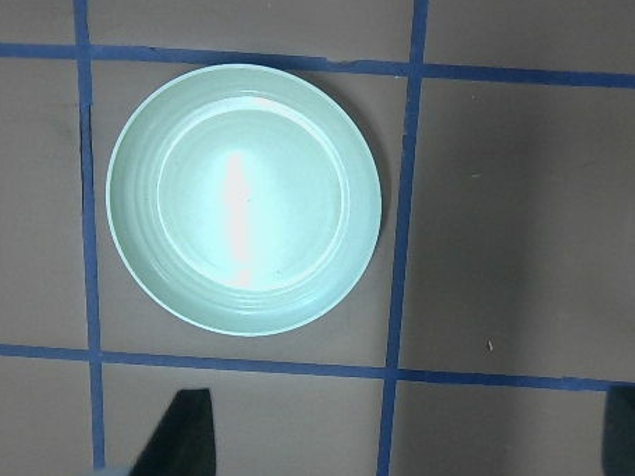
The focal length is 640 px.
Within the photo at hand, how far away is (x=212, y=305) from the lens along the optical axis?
0.503 meters

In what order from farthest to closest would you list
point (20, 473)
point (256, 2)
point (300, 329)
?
point (20, 473), point (300, 329), point (256, 2)

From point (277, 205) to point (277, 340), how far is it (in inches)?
4.24

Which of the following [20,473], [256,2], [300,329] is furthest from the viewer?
[20,473]

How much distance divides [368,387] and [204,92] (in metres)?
0.260

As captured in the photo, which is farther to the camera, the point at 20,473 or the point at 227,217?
the point at 20,473

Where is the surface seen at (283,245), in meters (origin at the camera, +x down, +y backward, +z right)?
(0.006, -0.494, -0.026)

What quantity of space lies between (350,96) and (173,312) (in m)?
0.210

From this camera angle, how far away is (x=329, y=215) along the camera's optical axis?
1.600 ft

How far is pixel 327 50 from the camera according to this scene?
471 millimetres

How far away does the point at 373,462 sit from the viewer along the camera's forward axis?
0.522 metres

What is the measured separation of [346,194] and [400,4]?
14.1cm

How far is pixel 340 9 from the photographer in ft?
1.526

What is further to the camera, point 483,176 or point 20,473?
point 20,473

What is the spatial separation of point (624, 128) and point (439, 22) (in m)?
0.157

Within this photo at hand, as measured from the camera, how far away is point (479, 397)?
0.505 meters

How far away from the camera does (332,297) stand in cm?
49.1

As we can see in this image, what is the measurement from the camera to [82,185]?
502mm

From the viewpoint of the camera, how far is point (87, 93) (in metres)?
0.490

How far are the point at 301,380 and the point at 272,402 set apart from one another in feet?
0.100

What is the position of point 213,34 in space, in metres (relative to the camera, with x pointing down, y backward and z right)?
(-0.148, -0.475, -0.075)

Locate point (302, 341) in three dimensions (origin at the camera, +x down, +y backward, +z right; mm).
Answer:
(82, -509, -11)

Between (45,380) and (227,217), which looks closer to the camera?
(227,217)
